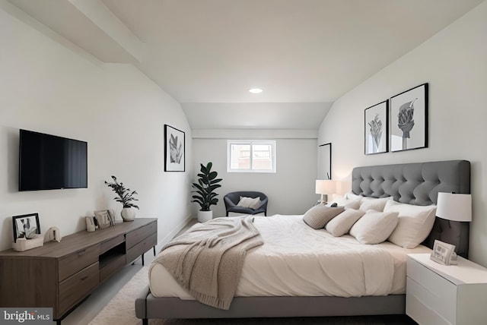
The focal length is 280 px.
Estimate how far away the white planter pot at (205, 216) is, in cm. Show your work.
Endpoints: (197, 216), (212, 216)
Actual size: about 33.8 cm
Apparent size = 212 - 197 = 15 px
Depth = focal length * actual size / apparent size = 280 * 33.8 / 15 = 630.9 cm
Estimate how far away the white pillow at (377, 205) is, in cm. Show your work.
Endpoints: (358, 208), (391, 197)
Actual size: about 38.0 cm
Apparent size = sqrt((391 - 358)^2 + (208 - 197)^2) = 35 px
Depth = focal length * actual size / apparent size = 280 * 38.0 / 35 = 304.0 cm
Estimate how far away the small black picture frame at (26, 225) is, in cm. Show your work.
Endpoints: (12, 229), (40, 225)
Actual size: about 20.1 cm
Apparent size = sqrt((40 - 12)^2 + (229 - 225)^2) = 28 px
Depth = focal length * actual size / apparent size = 280 * 20.1 / 28 = 201.0 cm
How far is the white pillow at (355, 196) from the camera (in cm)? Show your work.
Endpoints: (344, 197), (364, 197)
Actual size: about 27.9 cm
Apparent size = 364 - 344 = 20 px
Depth = focal length * actual size / apparent size = 280 * 27.9 / 20 = 390.6 cm
